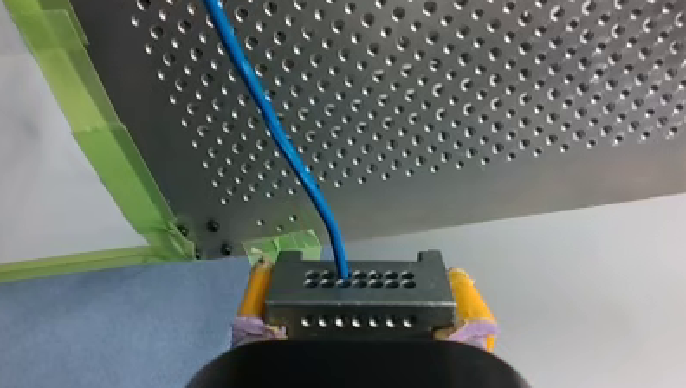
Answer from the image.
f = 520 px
Depth check: is the surface at [633, 364] in front of the surface at [362, 103] from the camera's point of view?
Answer:
No.
If you measured straight from the surface at [492, 99] to the surface at [375, 194] with a ruler, what would you get? Round it. Tell me briefly.
Answer:
Just about 12 cm.
Can you tell if the surface at [375, 194] is more than 33 cm away from the camera?
Answer:
Yes.
Report the depth value at the surface at [582, 174]. Round it. Tell me briefly.
Answer:
42 cm or so.
